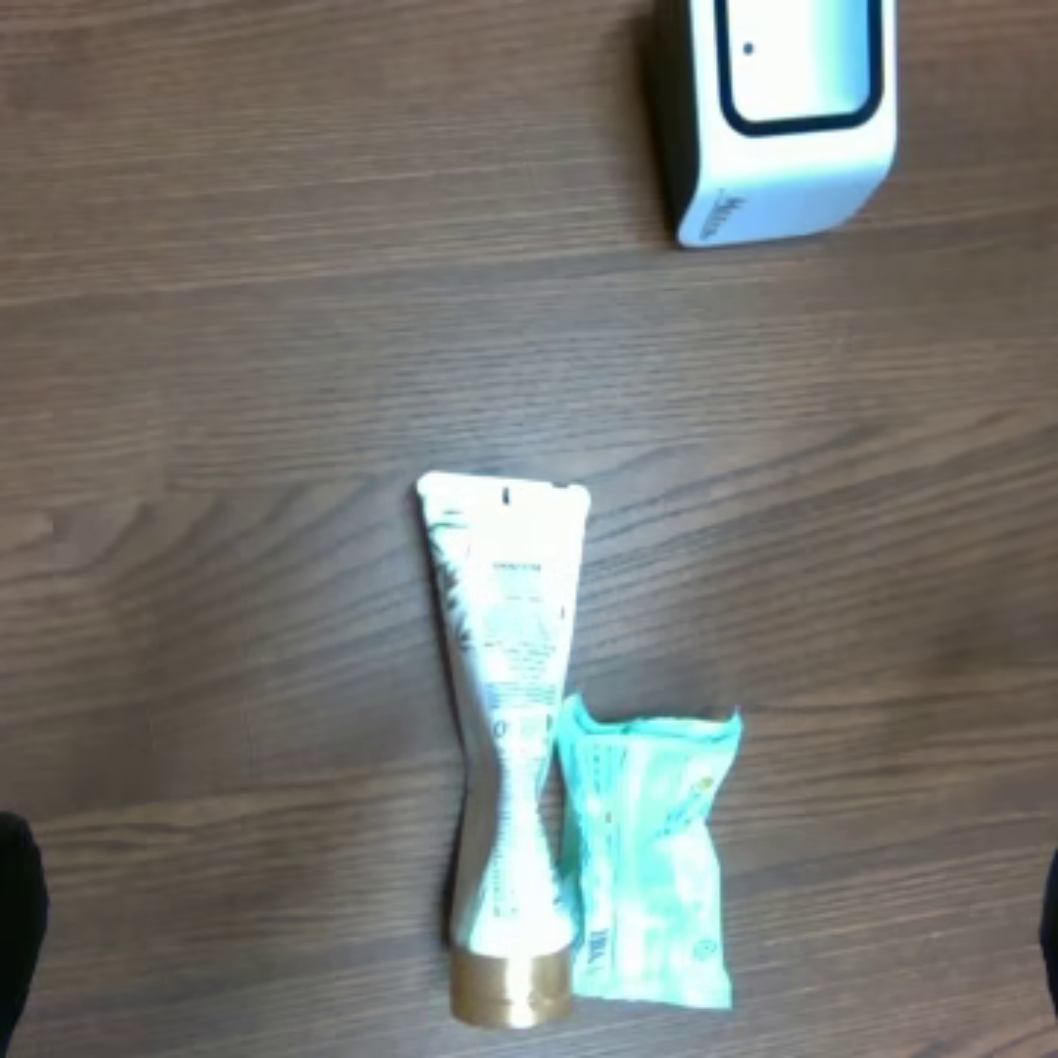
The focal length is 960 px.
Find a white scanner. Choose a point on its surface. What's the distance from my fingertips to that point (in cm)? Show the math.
Where the fingertips would meet: pixel (518, 870), depth ≈ 9.5 cm
White scanner: pixel (774, 69), depth ≈ 37.9 cm
Ahead = object depth - fingertip depth = 37.9 - 9.5 = 28.4 cm
Right of the fingertips ≈ 9.9 cm
Down from the fingertips ≈ -21.9 cm
Distance = √(ahead² + right² + down²) = √(28.4² + 9.9² + (-21.9)²) = 37.2 cm
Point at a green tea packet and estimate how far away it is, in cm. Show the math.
Location: (645, 765)
Opposite edges: (638, 998), (649, 722)
Apparent size = √((649 - 638)² + (998 - 722)²) = 276 px
Actual size ≈ 11.5 cm
Distance from the camera = focal length × actual size / apparent size = 960 × 11.5 / 276 = 40.0 cm
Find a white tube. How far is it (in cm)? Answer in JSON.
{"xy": [501, 518], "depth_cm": 39.1}
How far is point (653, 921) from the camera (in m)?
0.39
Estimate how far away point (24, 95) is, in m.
0.40
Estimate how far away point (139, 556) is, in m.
0.39
